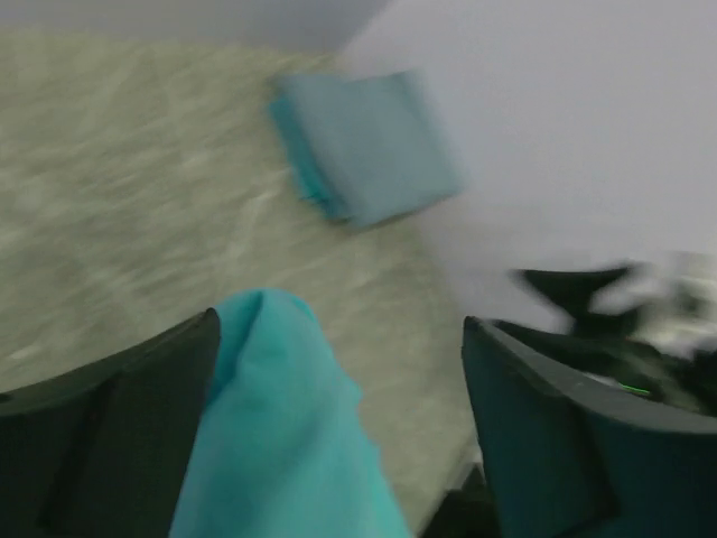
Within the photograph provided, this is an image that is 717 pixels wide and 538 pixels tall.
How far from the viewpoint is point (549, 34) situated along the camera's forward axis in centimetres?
61.7

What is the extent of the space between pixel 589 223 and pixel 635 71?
8.44 inches

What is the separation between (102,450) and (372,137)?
59.7 cm

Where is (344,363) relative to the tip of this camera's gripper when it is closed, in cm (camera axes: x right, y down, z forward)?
(-1.0, 10.1, 41.7)

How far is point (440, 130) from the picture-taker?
2.431 feet

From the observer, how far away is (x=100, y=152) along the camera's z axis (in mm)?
431

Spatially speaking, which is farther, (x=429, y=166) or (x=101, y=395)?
(x=429, y=166)

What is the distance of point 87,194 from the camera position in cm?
41.1

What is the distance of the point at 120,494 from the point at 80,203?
1.284 feet

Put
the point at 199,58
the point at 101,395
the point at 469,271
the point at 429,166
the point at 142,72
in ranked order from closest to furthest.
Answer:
the point at 101,395 < the point at 142,72 < the point at 199,58 < the point at 429,166 < the point at 469,271

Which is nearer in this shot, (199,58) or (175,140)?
(175,140)

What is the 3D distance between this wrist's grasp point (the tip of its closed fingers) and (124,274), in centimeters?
33.8

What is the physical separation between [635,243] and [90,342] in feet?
2.311

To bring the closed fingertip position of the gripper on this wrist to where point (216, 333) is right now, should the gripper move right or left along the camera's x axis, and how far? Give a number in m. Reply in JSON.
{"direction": "left", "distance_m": 0.042}

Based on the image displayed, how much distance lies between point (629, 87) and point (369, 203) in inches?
15.18

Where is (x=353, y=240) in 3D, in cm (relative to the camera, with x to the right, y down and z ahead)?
(-0.5, -4.7, 66.1)

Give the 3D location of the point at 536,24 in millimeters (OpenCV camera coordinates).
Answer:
(256, -354, 621)

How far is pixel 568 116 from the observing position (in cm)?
63.7

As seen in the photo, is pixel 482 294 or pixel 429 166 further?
pixel 482 294

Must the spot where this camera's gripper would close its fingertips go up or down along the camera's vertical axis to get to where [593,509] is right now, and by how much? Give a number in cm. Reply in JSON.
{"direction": "down", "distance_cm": 2.0}

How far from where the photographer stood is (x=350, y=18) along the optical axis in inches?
28.01

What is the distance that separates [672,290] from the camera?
1.219 ft

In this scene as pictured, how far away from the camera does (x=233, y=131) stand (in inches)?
22.17

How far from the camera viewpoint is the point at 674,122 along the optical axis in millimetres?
571

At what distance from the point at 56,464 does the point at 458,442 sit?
68.3cm

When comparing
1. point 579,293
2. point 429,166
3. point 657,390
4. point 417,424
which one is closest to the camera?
point 657,390

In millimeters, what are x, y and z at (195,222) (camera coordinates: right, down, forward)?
(-178, -54, 482)
